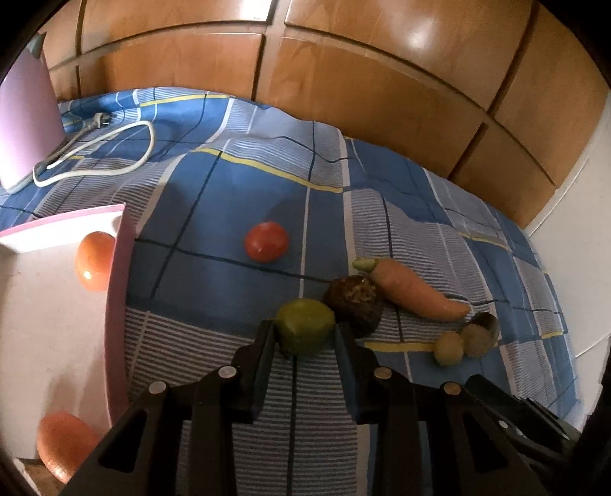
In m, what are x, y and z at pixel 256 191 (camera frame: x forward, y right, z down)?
(0.199, -0.042, -0.066)

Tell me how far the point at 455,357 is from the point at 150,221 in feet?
0.831

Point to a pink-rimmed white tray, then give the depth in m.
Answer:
(117,290), 0.101 m

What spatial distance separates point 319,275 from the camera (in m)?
0.170

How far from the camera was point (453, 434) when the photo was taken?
1.71 inches

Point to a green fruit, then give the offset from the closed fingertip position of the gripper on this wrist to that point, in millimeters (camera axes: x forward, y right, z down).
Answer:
(304, 325), offset (-19, 1, -6)

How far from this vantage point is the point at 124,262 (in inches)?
4.65

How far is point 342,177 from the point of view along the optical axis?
9.20 inches

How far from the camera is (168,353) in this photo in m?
0.108

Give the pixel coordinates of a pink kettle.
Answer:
(25, 118)

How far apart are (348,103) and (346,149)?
0.112 meters

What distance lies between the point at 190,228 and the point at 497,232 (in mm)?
449

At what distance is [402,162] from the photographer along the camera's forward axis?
0.317m

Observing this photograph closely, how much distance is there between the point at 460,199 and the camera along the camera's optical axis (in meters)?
0.323

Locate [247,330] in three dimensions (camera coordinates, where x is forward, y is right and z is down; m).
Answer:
(0.132, -0.033, 0.038)

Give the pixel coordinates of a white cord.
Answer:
(120,171)

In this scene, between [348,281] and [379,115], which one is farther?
[379,115]

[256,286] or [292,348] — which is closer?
[292,348]

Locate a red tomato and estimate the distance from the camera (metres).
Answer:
(266, 241), 0.153 metres

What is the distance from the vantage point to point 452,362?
13.8 cm

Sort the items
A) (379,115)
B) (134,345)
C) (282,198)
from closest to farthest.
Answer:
(134,345), (282,198), (379,115)

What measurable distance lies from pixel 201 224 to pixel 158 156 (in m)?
0.122

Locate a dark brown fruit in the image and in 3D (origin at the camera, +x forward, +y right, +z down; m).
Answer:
(355, 301), at (0.139, 0.032, 0.022)
